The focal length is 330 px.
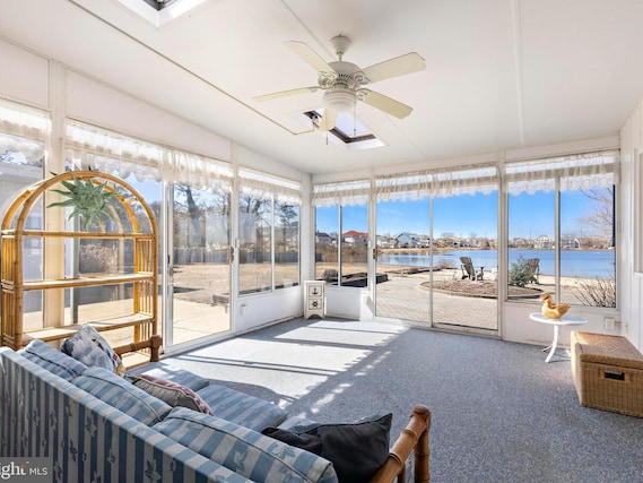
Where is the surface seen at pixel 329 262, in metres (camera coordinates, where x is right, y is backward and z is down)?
(0.15, -6.02, 0.39)

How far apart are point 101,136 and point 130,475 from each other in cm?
323

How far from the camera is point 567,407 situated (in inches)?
99.5

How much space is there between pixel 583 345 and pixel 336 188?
13.3 ft

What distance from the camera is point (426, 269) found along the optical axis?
5.08m

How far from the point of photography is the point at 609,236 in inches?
151

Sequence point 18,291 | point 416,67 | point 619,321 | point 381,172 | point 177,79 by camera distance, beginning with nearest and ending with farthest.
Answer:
1. point 416,67
2. point 18,291
3. point 177,79
4. point 619,321
5. point 381,172

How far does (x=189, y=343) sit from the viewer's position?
4.09 m

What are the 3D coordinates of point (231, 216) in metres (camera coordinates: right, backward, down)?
(-1.24, -4.64, -0.34)

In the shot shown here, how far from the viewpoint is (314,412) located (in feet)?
8.26

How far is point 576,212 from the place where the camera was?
401cm

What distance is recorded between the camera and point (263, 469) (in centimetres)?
81

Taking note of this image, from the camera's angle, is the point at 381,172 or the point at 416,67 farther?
the point at 381,172

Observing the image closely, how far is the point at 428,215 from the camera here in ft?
16.7

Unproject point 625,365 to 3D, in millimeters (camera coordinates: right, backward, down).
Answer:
(2271, -2389, 928)

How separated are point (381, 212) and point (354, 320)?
188cm

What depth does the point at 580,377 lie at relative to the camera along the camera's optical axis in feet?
8.53

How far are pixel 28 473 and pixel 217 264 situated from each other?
3.15 meters

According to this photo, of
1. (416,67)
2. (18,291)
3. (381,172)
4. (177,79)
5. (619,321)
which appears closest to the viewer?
(416,67)

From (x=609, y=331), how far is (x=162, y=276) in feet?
17.1

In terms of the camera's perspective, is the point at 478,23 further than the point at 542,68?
No

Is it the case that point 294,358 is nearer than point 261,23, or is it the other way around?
point 261,23

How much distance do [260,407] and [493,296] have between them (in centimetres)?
411
